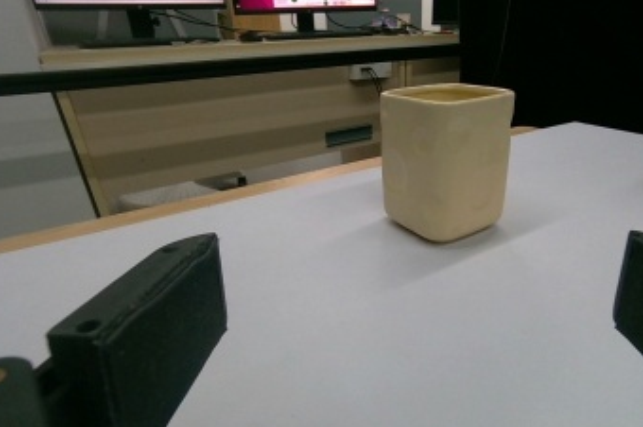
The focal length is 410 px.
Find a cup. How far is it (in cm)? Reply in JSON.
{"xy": [445, 121], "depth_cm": 27.5}
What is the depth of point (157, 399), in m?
0.068
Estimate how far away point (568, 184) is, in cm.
43.4
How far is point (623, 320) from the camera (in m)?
0.090
